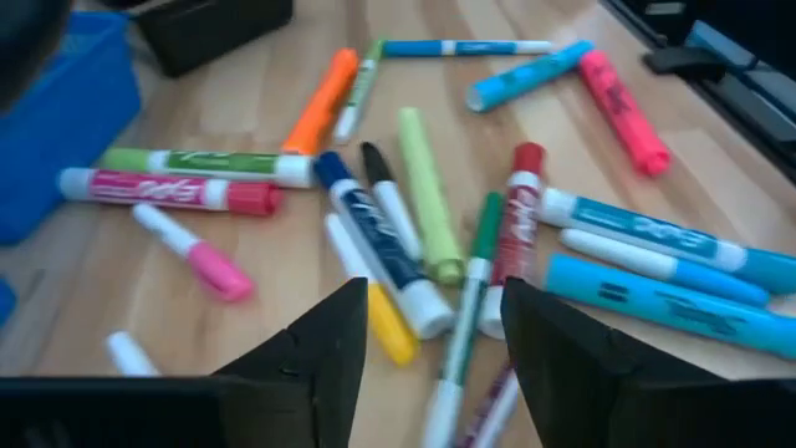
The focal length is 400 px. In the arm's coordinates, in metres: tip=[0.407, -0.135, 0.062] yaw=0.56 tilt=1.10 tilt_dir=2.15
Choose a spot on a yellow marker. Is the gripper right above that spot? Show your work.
Yellow marker: at (388, 326)
Where the gripper would land: (434, 387)
Error right in the picture ≈ -0.018 m
Error up in the picture ≈ 0.023 m
Picture right, in the arm's axes = (cos(yaw), sin(yaw)) = (cos(0.56), sin(0.56)) = (0.847, 0.531)
Picture up, in the arm's axes = (-sin(yaw), cos(yaw)) = (-0.531, 0.847)
Move = error right × picture right + error up × picture up = -0.018 × (0.847, 0.531) + 0.023 × (-0.531, 0.847) = (-0.027, 0.010) m
Goal = tip + move = (0.407, -0.135) + (-0.027, 0.010) = (0.380, -0.125) m
Length of the move = √((-0.027)² + 0.010²) = 0.029 m
Lined up (within 0.02 m)? 0.029 ≥ 0.02, so no
